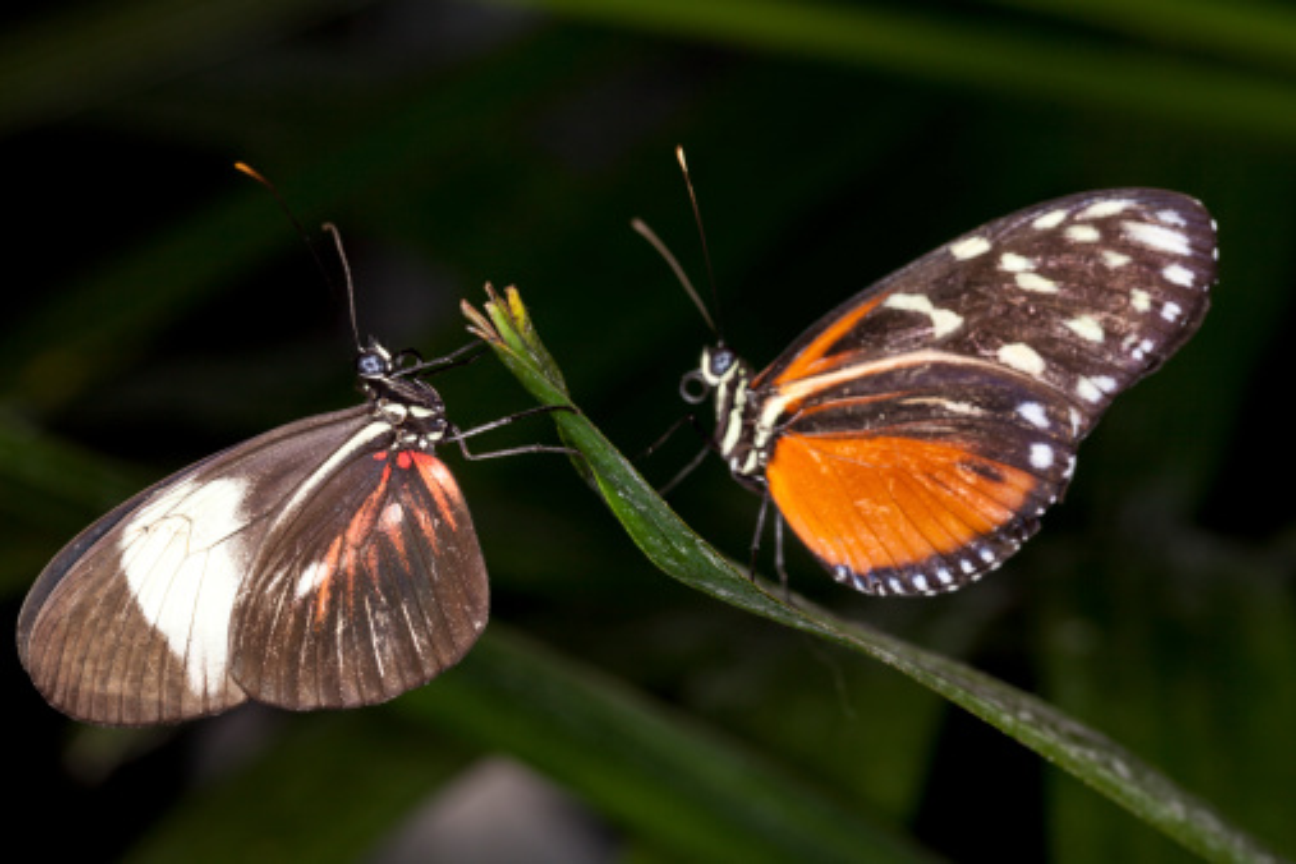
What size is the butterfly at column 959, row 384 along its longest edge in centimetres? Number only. 4.6
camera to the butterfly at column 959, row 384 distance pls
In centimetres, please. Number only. 18.0
